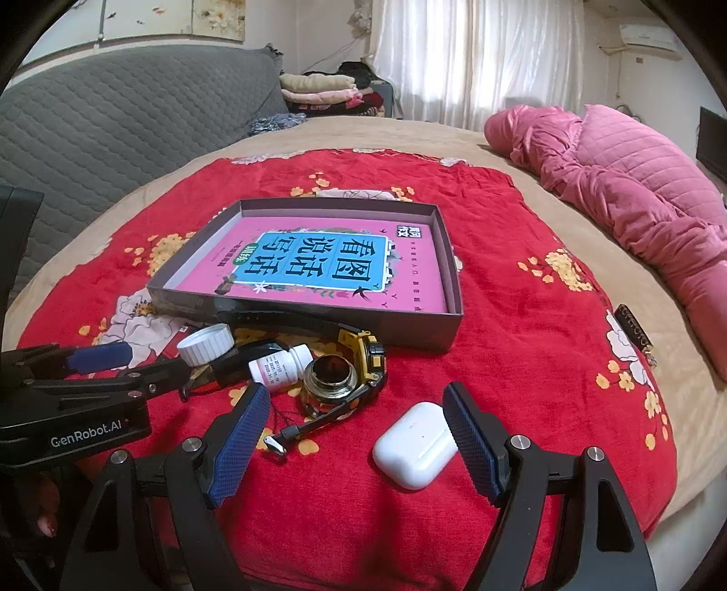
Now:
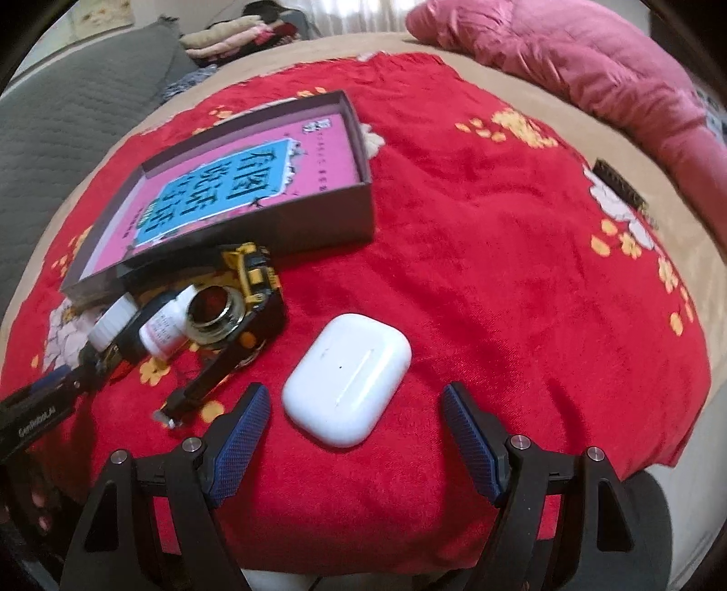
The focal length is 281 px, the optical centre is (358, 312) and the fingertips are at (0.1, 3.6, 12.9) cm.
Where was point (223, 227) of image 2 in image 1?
[334, 306]
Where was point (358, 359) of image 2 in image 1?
[435, 434]
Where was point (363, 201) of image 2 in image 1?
[453, 326]
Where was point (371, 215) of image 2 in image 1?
[455, 336]
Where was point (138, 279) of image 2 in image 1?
[248, 320]
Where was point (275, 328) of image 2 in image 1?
[369, 399]
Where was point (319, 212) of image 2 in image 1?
[418, 325]
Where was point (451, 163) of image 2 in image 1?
[509, 299]
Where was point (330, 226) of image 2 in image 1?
[424, 336]
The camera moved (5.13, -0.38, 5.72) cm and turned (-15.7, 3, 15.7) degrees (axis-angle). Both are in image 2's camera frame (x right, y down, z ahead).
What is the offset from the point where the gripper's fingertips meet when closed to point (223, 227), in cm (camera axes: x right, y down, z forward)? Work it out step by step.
Same point in image 1: (334, 306)
Lens distortion: too large to triangulate
Depth by eye: about 14.1 cm
Right of the camera: about -7.6 cm
Down from the camera: about -4.8 cm
From the fingertips = (right, down, depth) - fingertips = (-7.6, -4.8, 14.1) - (0.1, 3.6, 12.9) = (-7.7, -8.4, 1.2) cm
Would the fingertips close on that exact spot? no
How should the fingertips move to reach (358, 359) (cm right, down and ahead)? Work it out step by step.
Same point in image 1: (435, 434)
Lens distortion: too large to triangulate
Depth by eye: about 11.5 cm
Right of the camera = (x - centre x) * depth / focal length = (358 - 358) * 11.5 / 281 = 0.0 cm
Down from the camera = (y - centre y) * depth / focal length = (359 - 312) * 11.5 / 281 = 1.9 cm
From the fingertips = (right, down, depth) - fingertips = (0.0, 1.9, 11.5) - (0.1, 3.6, 12.9) = (-0.1, -1.7, -1.4) cm
Would the fingertips close on that exact spot? no
